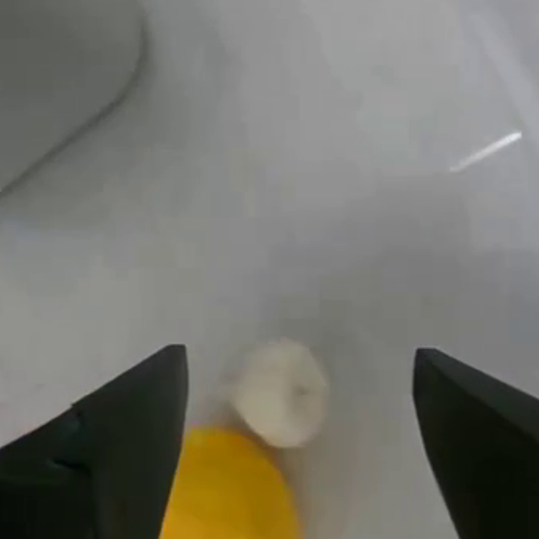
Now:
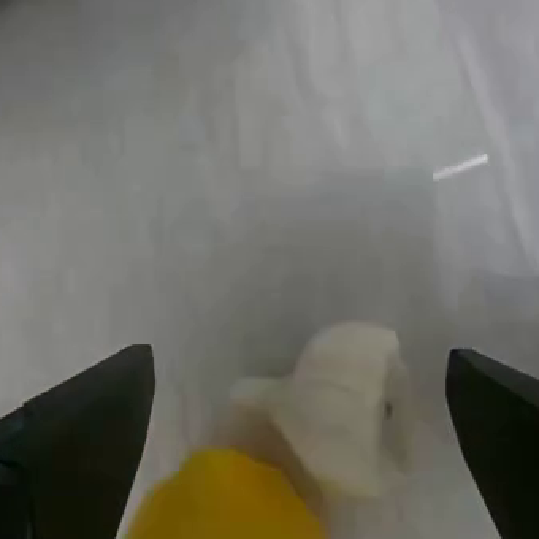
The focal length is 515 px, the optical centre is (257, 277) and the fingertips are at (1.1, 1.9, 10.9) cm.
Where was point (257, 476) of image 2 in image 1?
[226, 441]
